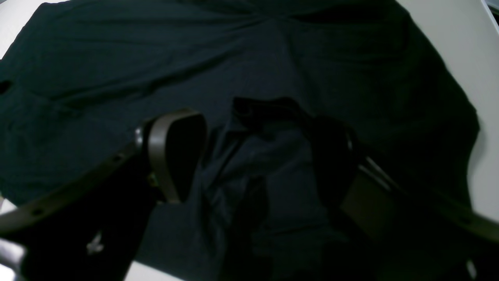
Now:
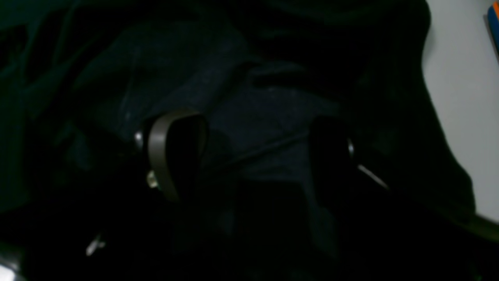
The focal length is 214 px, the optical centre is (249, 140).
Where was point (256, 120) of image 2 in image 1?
[326, 210]
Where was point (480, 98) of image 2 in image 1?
out of view
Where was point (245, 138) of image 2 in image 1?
[318, 220]
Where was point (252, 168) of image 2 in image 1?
[320, 240]
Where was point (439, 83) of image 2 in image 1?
[491, 199]
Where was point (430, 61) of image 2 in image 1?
[483, 178]
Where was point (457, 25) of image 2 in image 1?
out of view
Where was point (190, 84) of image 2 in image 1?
[288, 181]
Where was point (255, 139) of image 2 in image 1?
[324, 222]
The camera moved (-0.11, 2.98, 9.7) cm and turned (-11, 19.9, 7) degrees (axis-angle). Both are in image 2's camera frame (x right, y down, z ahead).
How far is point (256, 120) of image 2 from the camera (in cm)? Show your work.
Same point in image 1: (326, 210)
Lens distortion: small
With the camera's turn undone = (326, 210) rotated by (11, -19.9, -7) degrees = (252, 159)
Parallax in y = 159 - 120 = 39 px
Pixels from centre = 159 - 140 = 19 px
Depth = (focal length * move down - pixels from centre * move ahead) / parallax = (214 * 2.98 - 19 * 9.7) / 39 = (637.72 - 184.3) / 39 = 453.42 / 39 = 11.6 cm
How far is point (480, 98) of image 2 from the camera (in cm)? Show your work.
Same point in image 1: out of view, so can't triangulate
Depth by eye ≈ 16.2 cm
